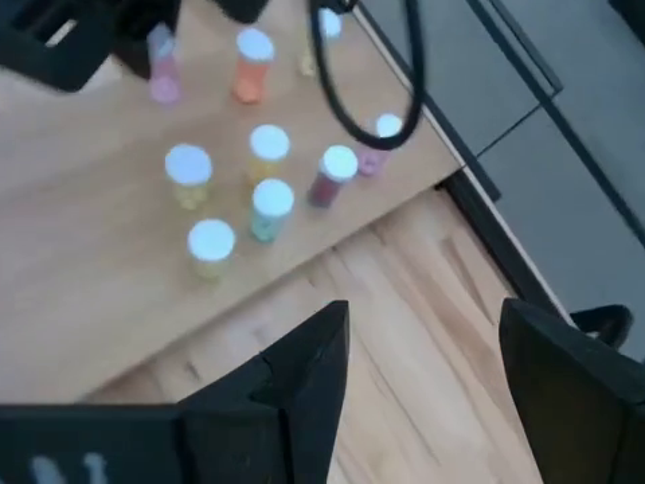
### How deep is the white cap near (211,234) relative to the fingertips, in the gripper's pointing direction?
about 15.3 cm

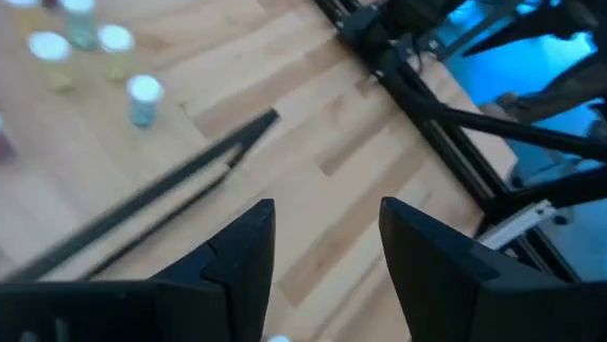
### How deep is the wide white cap near (49,45) relative to the fingertips, in the gripper's pointing direction?
about 20.1 cm

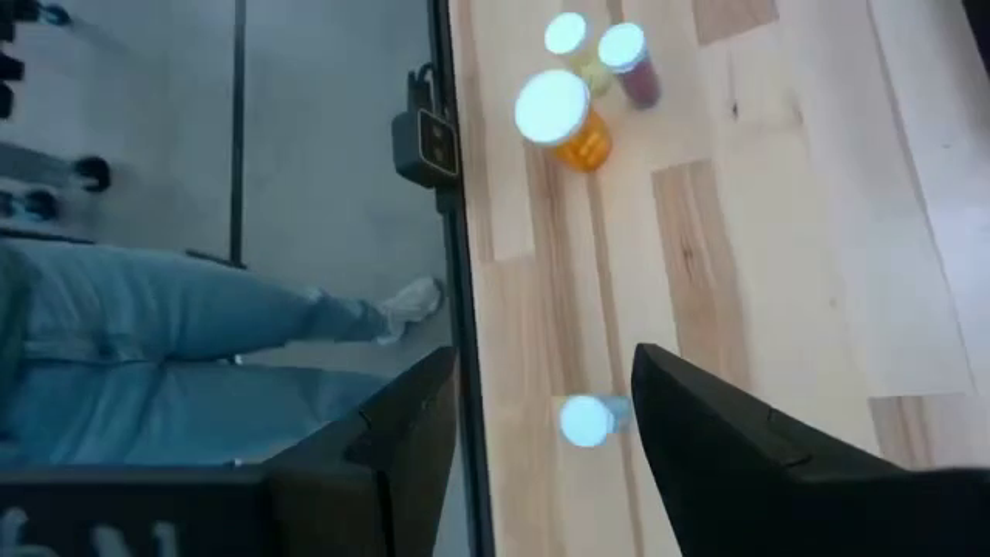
### How deep is the white cap near (554,99) relative to the fingertips, in the gripper's pointing direction?
about 21.5 cm

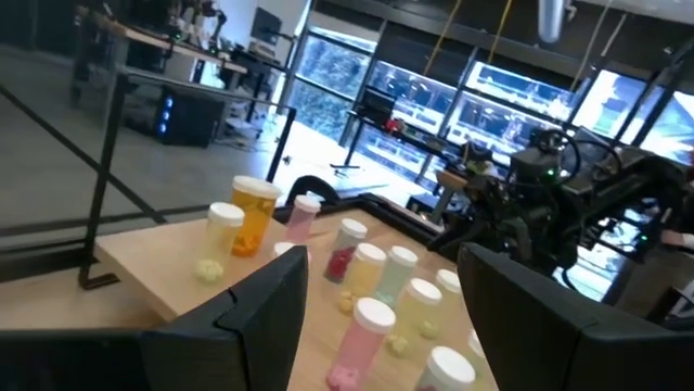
### How deep is the white cap near (374,315) relative to the fingertips, in the gripper's pointing direction?
about 8.3 cm

